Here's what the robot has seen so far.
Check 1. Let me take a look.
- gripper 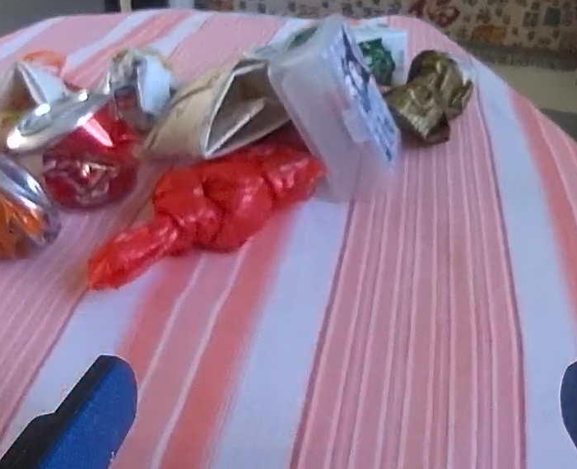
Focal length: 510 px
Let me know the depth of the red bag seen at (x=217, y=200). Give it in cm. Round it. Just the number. 23
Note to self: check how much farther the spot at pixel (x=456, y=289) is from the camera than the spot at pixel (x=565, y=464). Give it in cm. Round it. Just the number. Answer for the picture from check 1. 7
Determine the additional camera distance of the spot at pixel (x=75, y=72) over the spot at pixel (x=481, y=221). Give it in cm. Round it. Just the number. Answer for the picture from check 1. 16
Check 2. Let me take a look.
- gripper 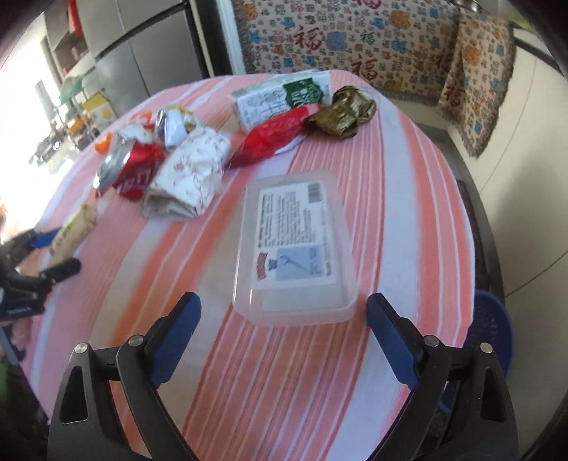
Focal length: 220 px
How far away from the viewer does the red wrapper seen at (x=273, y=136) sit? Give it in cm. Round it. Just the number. 18
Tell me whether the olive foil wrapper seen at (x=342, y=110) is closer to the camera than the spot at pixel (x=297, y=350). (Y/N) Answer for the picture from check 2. N
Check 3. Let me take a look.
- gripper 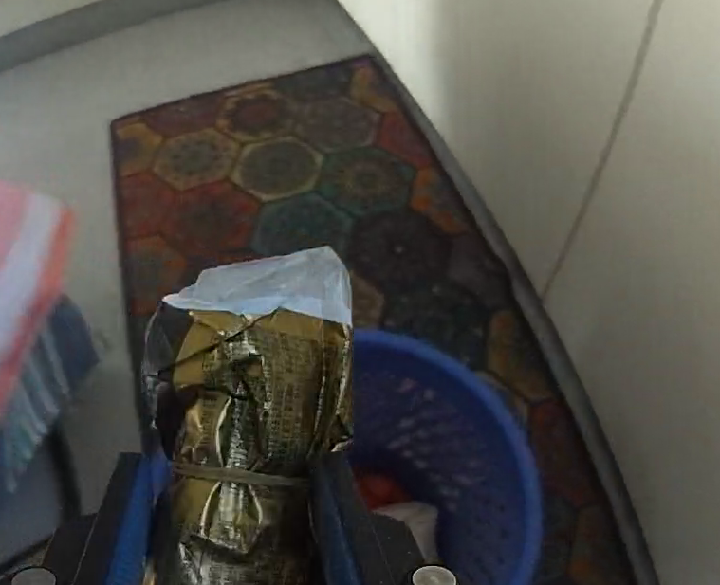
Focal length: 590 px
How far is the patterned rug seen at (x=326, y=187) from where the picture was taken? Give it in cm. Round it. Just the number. 81
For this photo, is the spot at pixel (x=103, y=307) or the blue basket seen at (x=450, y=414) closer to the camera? blue basket seen at (x=450, y=414)
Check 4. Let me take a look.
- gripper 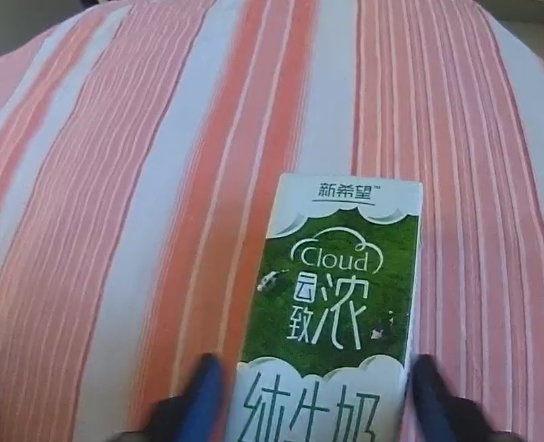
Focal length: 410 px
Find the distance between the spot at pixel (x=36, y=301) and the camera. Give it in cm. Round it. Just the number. 18
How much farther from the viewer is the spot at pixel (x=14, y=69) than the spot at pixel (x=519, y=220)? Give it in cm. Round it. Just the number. 18
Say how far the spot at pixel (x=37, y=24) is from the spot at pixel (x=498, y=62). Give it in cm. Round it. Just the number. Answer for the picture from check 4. 110
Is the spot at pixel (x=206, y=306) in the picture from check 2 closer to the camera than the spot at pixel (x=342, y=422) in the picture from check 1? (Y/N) Y
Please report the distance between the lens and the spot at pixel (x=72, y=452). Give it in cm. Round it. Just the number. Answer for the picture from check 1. 9
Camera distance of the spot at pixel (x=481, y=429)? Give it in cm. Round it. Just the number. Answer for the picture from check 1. 16
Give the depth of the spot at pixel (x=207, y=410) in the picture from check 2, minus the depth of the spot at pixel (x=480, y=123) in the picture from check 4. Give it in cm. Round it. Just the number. -7
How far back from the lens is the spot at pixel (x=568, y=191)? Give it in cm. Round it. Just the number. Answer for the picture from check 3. 49
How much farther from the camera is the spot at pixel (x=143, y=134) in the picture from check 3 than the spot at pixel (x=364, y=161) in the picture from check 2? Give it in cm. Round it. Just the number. 69
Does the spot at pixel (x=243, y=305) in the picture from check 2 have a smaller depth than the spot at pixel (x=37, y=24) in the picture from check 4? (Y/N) Y
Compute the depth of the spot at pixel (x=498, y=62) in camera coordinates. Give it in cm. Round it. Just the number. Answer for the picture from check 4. 18
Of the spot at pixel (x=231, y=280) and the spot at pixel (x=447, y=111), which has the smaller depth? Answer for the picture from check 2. spot at pixel (x=231, y=280)
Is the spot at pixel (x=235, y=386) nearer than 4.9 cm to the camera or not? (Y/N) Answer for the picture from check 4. N
